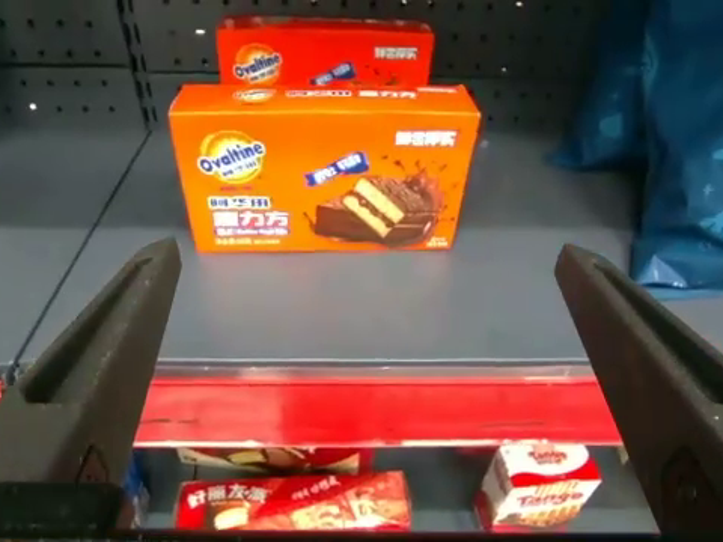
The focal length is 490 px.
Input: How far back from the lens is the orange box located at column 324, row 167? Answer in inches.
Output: The depth of the orange box located at column 324, row 167 is 12.0 in.
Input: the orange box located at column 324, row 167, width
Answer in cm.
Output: Edge to edge, the orange box located at column 324, row 167 spans 10.6 cm.
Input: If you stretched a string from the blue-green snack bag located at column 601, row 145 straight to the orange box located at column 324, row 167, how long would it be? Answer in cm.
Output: In the real scene, the blue-green snack bag located at column 601, row 145 and the orange box located at column 324, row 167 are separated by 30.2 cm, point to point.
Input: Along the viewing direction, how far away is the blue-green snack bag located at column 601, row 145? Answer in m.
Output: From where the picture was taken, the blue-green snack bag located at column 601, row 145 is about 0.458 m away.
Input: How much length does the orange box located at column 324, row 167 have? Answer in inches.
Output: The span of the orange box located at column 324, row 167 along its longest direction is 7.1 in.
